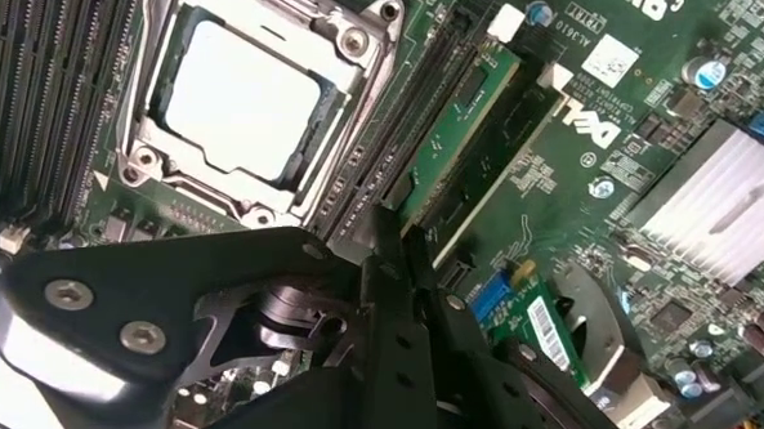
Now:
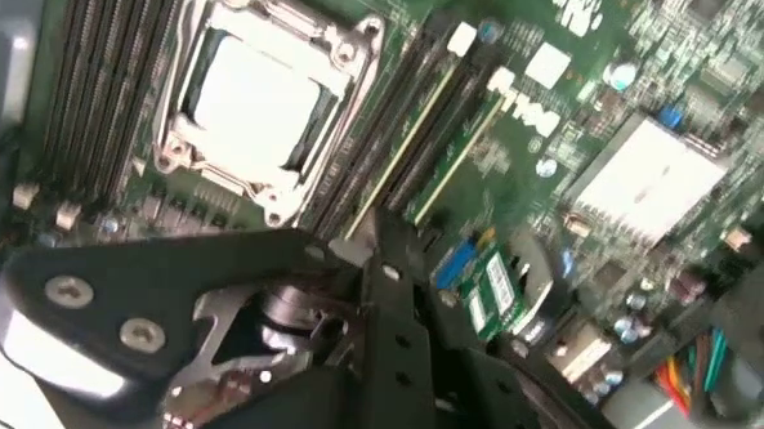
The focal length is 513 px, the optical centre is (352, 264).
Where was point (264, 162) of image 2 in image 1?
[253, 176]
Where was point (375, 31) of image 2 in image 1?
[394, 12]
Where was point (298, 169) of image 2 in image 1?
[294, 185]
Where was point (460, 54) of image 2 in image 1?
[503, 40]
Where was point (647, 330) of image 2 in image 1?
[716, 385]
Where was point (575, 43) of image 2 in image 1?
[647, 30]
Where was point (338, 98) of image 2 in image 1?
[345, 96]
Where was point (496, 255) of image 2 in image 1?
[540, 296]
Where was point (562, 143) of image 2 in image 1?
[623, 156]
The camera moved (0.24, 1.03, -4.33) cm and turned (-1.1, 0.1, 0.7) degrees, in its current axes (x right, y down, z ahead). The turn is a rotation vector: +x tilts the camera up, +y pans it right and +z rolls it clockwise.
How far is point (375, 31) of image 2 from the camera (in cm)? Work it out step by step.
Same point in image 1: (394, 12)
Lens distortion: small
Corrected for the turn = (394, 12) rotated by (1.1, -0.1, -0.7) degrees = (390, -1)
Parallax in y = -1 - 31 = -32 px
Pixels from centre = -1 - 264 = -265 px
Depth = (focal length * move down - pixels from centre * move ahead) / parallax = (513 * 1.03 - (-265) * (-4.33)) / (-32) = (528.39 - 1147.45) / (-32) = -619.06 / (-32) = 19.3 cm
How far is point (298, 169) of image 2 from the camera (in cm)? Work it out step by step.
Same point in image 1: (294, 185)
Lens distortion: small
Corrected for the turn = (294, 185) rotated by (1.1, -0.1, -0.7) degrees = (292, 176)
Parallax in y = 176 - 169 = 7 px, too small to triangulate
Estimated depth ≈ 22.6 cm
